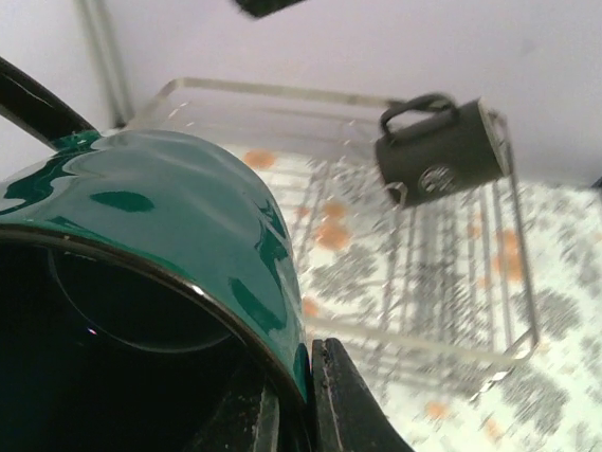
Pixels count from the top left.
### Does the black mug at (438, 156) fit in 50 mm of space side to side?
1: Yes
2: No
2

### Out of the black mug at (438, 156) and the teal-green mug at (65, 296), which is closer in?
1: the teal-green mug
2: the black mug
1

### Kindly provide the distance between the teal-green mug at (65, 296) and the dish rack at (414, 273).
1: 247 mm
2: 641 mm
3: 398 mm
3

